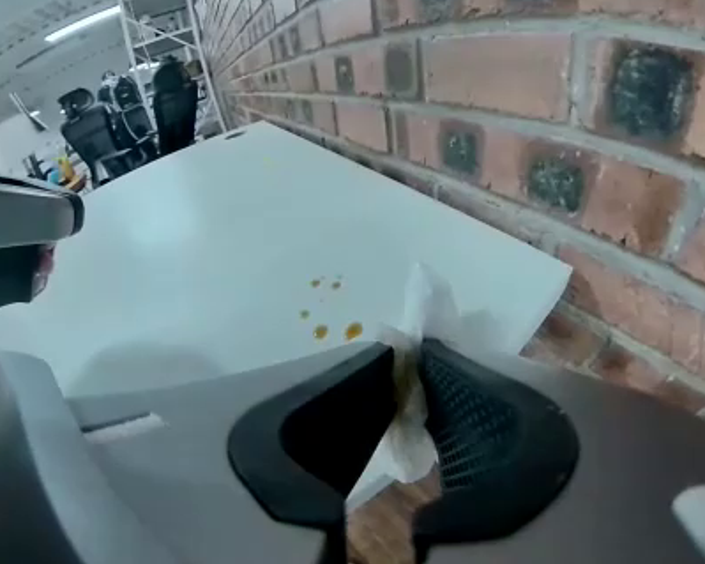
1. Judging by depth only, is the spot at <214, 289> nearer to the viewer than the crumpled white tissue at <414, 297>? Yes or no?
no
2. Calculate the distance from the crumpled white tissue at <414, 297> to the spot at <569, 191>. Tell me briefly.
Approximately 4.4 inches.
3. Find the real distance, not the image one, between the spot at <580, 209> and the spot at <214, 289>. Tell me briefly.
Straight line: 10.0 inches.
